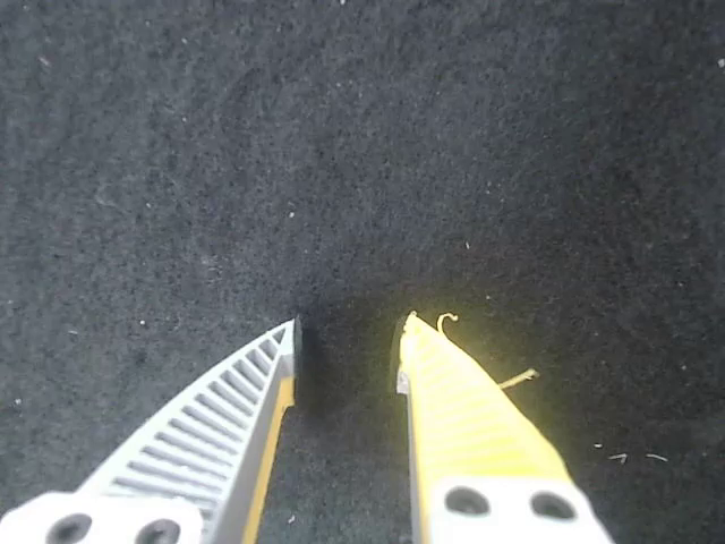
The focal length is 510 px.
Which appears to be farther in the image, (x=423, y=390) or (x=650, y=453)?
(x=650, y=453)

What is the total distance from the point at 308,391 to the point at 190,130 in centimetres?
6.5

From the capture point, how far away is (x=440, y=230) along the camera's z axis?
4.57 inches

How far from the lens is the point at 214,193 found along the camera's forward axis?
0.380ft

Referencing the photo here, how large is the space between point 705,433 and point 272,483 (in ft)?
0.344

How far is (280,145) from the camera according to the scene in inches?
4.49

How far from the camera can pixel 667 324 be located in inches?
4.70

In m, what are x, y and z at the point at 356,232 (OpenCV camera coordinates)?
(0.002, -0.007, 0.116)

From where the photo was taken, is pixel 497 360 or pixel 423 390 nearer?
pixel 423 390

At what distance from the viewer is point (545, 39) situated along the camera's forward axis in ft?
0.368

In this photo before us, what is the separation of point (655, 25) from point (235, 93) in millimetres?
93

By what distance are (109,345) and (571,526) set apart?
0.337 ft

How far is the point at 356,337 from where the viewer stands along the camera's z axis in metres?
0.120

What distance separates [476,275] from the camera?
0.117 m

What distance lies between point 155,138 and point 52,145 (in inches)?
0.93

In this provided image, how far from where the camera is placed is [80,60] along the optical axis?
113 mm

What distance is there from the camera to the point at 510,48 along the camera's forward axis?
112 millimetres

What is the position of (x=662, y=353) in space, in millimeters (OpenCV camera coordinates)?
(73, 21, 120)

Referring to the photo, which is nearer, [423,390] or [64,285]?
[423,390]

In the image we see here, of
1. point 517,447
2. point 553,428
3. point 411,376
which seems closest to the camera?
point 517,447

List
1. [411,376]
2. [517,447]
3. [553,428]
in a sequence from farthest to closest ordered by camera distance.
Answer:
[553,428], [411,376], [517,447]

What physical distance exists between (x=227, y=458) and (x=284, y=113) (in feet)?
0.233

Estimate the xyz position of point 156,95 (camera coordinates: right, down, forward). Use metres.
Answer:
(-0.042, -0.037, 0.113)
